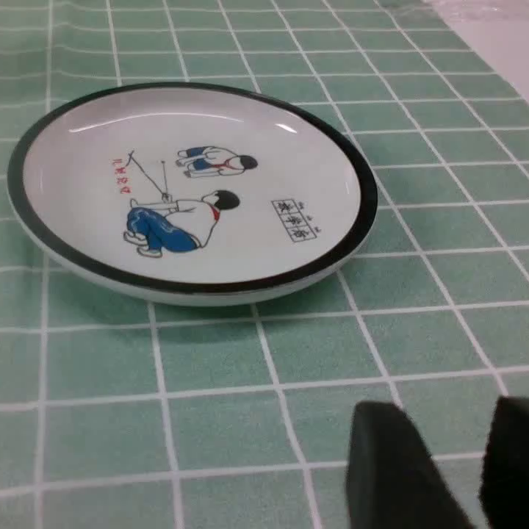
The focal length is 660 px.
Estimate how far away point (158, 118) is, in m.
0.414
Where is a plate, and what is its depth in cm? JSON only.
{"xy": [192, 193], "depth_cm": 36.6}
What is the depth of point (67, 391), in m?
0.268
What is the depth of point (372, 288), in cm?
32.7
